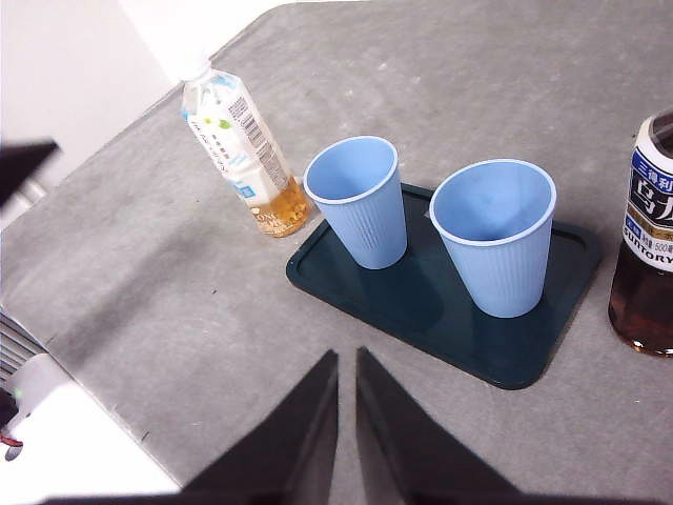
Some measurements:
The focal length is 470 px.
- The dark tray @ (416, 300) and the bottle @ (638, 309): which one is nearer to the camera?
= bottle
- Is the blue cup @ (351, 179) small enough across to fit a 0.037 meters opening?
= Nope
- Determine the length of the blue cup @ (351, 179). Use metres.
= 0.119
